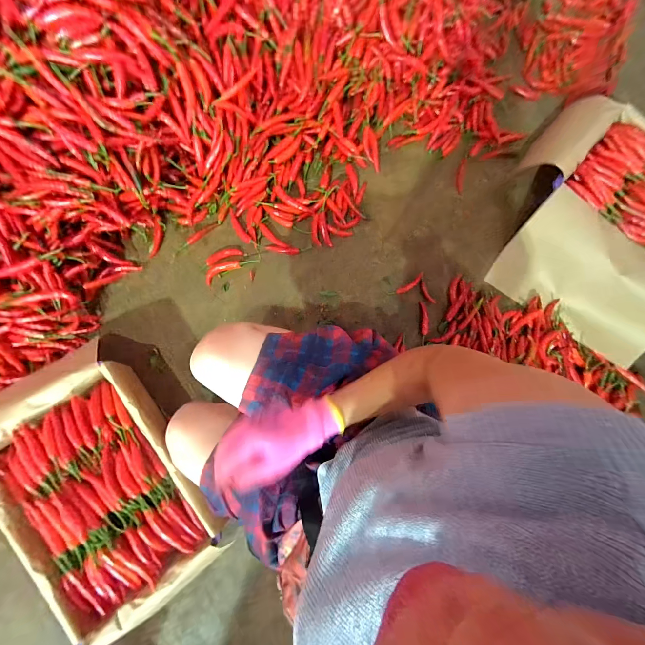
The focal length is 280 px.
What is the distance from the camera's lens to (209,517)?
60.5cm

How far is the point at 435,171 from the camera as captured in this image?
2.952ft

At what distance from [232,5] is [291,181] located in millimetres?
424

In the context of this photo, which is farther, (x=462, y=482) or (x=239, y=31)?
(x=239, y=31)

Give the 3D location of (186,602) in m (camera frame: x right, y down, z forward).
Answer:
(-0.338, 0.696, 0.705)

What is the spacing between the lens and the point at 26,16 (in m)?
0.55

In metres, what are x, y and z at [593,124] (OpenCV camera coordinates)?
(0.674, -0.493, 0.706)

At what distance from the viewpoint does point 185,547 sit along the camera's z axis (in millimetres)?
614

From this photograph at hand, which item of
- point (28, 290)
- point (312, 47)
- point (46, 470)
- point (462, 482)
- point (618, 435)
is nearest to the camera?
point (618, 435)

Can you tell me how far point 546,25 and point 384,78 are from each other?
2.366 feet

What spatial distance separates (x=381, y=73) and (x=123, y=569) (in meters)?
1.35

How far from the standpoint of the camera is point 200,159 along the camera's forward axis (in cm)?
77.7

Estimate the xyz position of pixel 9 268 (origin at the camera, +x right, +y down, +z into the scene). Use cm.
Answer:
(-72.2, -12.4, 65.2)

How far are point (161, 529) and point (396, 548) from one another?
24.20 inches

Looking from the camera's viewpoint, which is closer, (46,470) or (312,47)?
(46,470)

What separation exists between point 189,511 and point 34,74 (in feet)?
3.15

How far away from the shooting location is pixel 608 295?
0.83 meters

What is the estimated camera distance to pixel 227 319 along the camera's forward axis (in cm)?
79.4

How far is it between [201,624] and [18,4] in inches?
54.48

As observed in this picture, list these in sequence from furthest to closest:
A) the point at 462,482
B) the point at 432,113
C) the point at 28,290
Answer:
the point at 432,113, the point at 28,290, the point at 462,482

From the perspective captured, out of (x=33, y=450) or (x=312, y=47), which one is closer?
(x=33, y=450)

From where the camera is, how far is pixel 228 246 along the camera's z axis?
32.28 inches

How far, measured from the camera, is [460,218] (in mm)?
861
